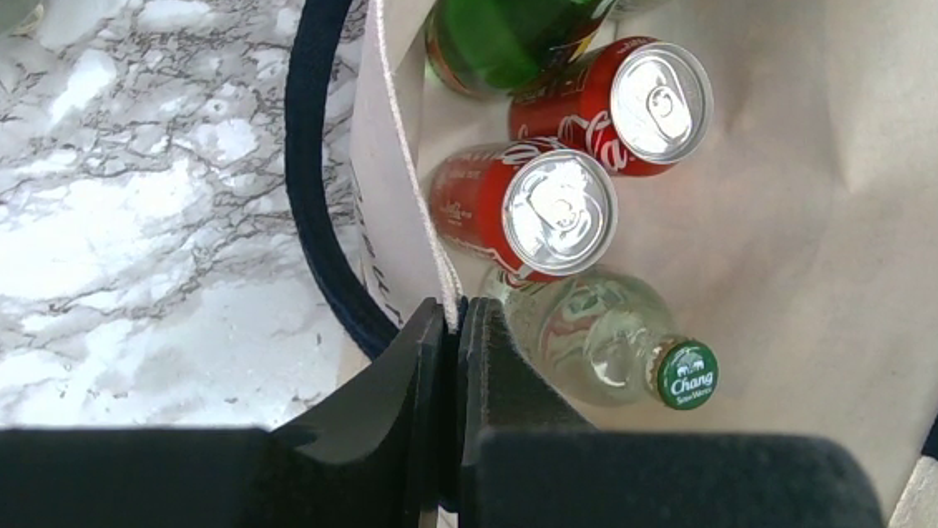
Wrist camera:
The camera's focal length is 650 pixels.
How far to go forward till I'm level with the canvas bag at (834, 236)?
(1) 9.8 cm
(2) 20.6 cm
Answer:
(1) 9.8 cm
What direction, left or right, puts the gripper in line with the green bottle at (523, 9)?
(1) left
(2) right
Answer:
(2) right
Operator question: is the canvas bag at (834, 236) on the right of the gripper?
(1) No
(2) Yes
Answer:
(2) Yes
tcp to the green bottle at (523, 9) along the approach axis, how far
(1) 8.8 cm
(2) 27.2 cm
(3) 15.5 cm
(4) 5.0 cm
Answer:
(3) 15.5 cm
